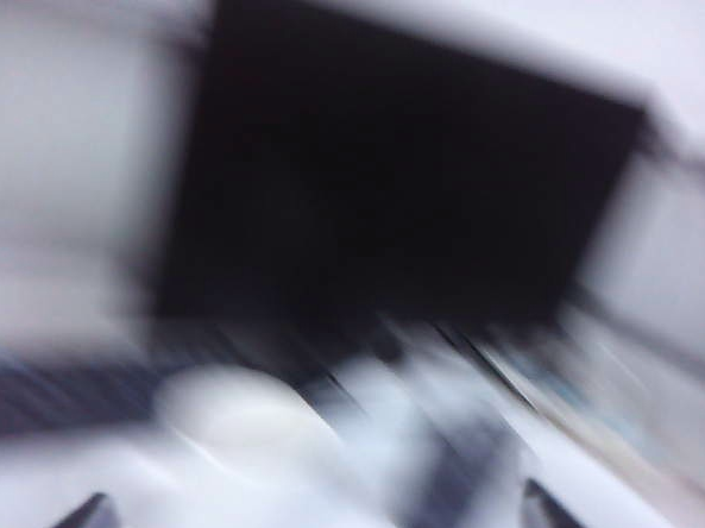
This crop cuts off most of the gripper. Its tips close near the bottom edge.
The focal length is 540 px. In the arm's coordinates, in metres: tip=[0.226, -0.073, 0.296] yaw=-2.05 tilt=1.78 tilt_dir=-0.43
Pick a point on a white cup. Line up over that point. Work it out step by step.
White cup: at (244, 416)
Where the gripper would land: below the image
Gap right in the image ~ -0.039 m
Gap up in the image ~ 0.231 m
Image right, in the arm's axes = (cos(yaw), sin(yaw)) = (cos(-2.05), sin(-2.05)) = (-0.461, -0.887)
Image up, in the arm's axes = (-sin(yaw), cos(yaw)) = (0.887, -0.461)
Move = gap right * image right + gap up * image up = -0.039 * (-0.461, -0.887) + 0.231 * (0.887, -0.461) = (0.223, -0.072) m
New position = tip + move = (0.226, -0.073) + (0.223, -0.072) = (0.449, -0.145) m
Length of the move = sqrt(0.223**2 + (-0.072)**2) = 0.234 m
Lined up before the move (within 0.02 m)? 0.234 >= 0.02, so no
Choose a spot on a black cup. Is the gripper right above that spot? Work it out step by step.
Black cup: at (452, 476)
Where the gripper would land: below the image
Gap right in the image ~ 0.127 m
Gap up in the image ~ 0.295 m
Image right, in the arm's axes = (cos(yaw), sin(yaw)) = (cos(-2.05), sin(-2.05)) = (-0.461, -0.887)
Image up, in the arm's axes = (-sin(yaw), cos(yaw)) = (0.887, -0.461)
Move = gap right * image right + gap up * image up = 0.127 * (-0.461, -0.887) + 0.295 * (0.887, -0.461) = (0.203, -0.249) m
New position = tip + move = (0.226, -0.073) + (0.203, -0.249) = (0.429, -0.322) m
Length of the move = sqrt(0.203**2 + (-0.249)**2) = 0.321 m
Lined up (within 0.02 m)? 0.321 >= 0.02, so no
